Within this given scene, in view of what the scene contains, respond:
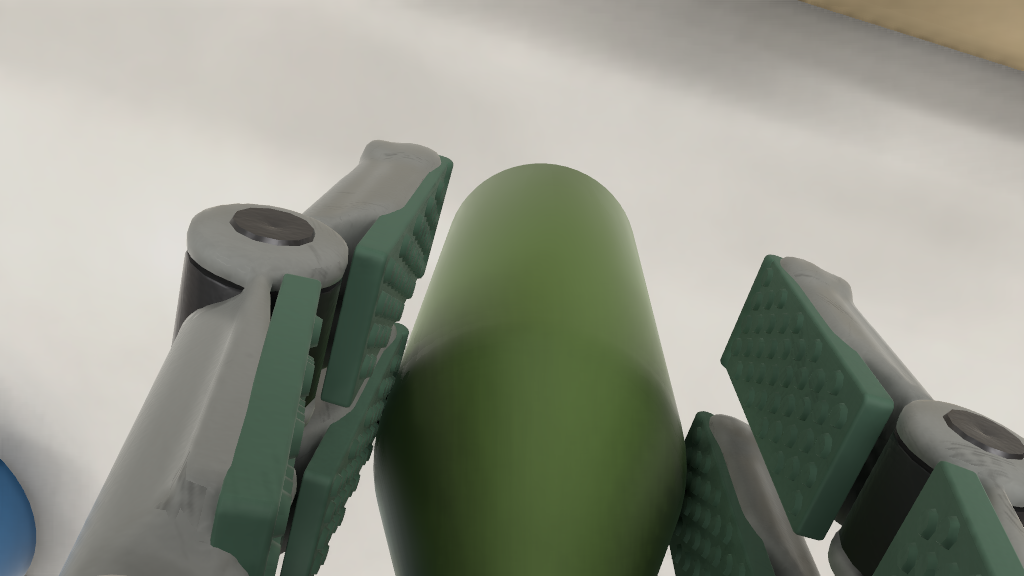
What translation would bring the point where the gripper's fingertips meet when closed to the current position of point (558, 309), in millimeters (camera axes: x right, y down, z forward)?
(0, -12, 11)

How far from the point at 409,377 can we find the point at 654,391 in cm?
3.8

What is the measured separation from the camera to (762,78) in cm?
32.0

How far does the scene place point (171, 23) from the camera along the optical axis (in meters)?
0.327

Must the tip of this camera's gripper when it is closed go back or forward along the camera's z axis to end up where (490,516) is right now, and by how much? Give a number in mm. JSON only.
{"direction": "back", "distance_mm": 22}

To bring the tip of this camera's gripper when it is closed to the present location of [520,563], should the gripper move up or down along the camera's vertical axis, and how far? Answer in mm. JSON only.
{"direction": "down", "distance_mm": 17}

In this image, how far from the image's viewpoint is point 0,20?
0.331 meters

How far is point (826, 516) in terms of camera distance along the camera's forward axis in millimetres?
100

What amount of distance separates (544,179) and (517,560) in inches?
4.91

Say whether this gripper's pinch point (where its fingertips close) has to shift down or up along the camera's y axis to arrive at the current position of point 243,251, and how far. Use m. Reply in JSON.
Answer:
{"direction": "up", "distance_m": 0.019}

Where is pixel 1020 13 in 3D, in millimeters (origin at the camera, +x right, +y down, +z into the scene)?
(161, -87, 269)

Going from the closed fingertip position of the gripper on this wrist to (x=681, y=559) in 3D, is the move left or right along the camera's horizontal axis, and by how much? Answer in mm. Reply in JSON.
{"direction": "right", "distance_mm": 19}

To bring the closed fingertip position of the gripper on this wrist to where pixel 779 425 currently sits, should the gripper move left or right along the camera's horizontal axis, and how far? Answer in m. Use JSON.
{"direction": "right", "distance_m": 0.028}

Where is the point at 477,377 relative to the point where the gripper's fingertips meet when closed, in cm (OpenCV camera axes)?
(-1.3, -0.2, -0.3)

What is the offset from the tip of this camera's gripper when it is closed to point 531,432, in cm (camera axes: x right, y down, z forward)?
(-0.5, 0.4, -1.3)

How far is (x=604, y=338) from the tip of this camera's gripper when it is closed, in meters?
0.012

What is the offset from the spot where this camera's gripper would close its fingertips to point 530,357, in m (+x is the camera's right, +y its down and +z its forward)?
(-0.005, -0.005, -0.002)

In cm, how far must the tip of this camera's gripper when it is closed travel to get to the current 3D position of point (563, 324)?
1.1

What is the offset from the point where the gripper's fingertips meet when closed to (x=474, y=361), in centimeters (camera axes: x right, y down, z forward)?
(-1.3, -0.5, -0.1)

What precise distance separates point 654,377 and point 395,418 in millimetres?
41
